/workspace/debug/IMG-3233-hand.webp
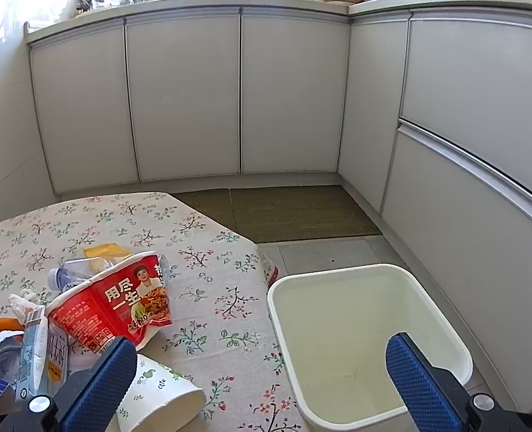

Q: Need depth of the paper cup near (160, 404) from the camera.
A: 8.1 inches
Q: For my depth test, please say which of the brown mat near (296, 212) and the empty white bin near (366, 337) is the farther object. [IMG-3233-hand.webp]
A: The brown mat
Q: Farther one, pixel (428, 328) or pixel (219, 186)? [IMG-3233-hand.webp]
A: Pixel (219, 186)
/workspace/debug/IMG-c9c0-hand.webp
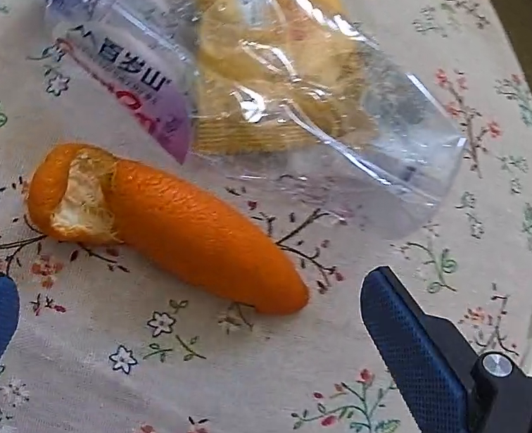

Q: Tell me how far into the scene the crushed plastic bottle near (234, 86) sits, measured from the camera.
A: 5.7 inches
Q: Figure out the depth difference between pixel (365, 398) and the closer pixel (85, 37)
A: 1.9 inches
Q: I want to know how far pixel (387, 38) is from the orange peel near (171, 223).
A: 6.1 inches
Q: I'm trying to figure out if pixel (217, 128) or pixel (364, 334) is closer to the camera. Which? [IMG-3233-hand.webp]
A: Pixel (364, 334)
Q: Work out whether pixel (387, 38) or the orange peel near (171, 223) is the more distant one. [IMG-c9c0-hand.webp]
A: Pixel (387, 38)
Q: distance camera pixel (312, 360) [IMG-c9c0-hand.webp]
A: 6.4 inches
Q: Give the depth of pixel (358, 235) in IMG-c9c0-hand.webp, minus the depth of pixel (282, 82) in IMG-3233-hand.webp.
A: -34.7 inches
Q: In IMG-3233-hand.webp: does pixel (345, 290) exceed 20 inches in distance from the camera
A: No
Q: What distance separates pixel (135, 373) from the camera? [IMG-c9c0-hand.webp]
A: 5.5 inches
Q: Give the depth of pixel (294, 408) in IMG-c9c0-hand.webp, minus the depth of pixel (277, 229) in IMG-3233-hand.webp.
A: -34.4 inches
